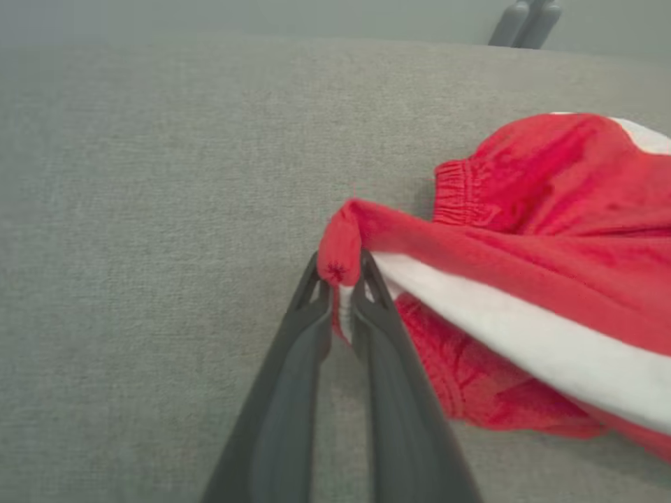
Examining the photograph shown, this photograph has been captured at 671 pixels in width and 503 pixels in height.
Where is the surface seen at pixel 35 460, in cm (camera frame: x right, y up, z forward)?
(-13.4, -9.4, 14.5)

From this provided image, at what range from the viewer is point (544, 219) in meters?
0.17

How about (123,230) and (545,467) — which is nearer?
(545,467)

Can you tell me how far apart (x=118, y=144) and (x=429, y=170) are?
19.6 centimetres

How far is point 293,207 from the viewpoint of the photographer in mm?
195

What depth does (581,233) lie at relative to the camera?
17.0 centimetres

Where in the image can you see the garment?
[583,279]

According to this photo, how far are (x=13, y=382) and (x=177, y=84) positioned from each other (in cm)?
20.0

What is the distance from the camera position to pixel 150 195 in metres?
0.19

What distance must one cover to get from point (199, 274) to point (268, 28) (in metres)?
0.50

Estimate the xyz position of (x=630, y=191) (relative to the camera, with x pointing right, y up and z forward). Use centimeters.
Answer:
(16.1, 3.2, 17.9)

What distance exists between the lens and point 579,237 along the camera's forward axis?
163 millimetres

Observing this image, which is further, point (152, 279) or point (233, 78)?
point (233, 78)

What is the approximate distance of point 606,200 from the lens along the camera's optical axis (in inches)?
6.99

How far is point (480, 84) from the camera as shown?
0.25 meters

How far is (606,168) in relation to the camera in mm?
181

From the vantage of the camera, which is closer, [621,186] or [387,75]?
[621,186]

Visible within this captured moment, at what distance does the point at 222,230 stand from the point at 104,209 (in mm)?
70
